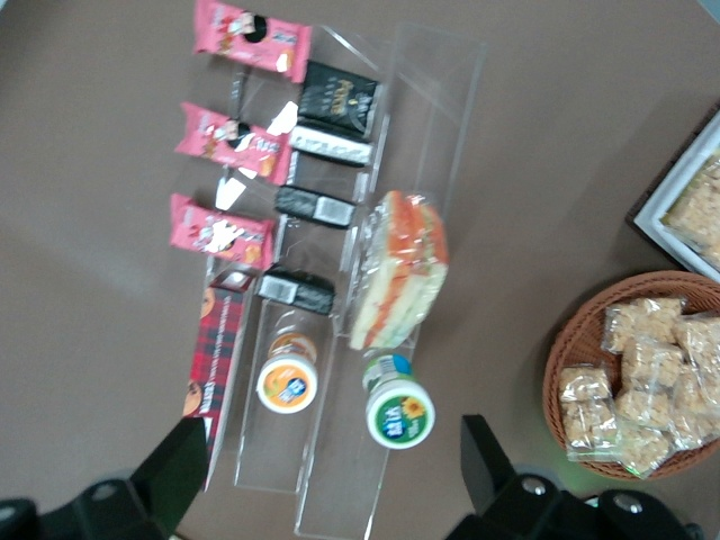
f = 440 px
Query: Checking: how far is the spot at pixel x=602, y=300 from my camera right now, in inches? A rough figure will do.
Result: 21 inches
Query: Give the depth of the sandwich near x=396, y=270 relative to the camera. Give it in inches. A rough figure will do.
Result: 12 inches
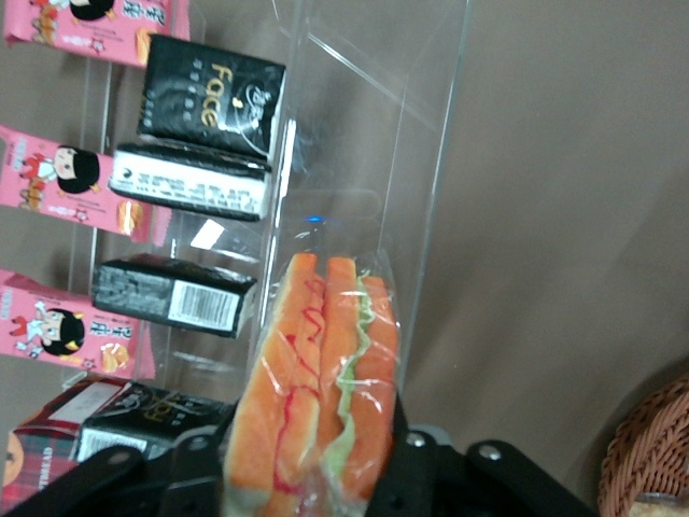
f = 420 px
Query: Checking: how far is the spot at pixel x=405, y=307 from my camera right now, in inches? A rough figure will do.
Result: 14 inches
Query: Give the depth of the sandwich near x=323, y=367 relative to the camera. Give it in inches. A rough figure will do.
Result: 5 inches
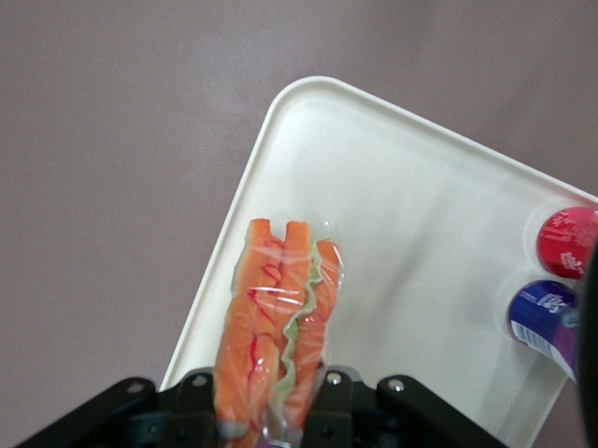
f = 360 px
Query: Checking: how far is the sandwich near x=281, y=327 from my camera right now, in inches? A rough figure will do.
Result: 5 inches
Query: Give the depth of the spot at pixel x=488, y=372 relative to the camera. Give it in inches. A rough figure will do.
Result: 10 inches
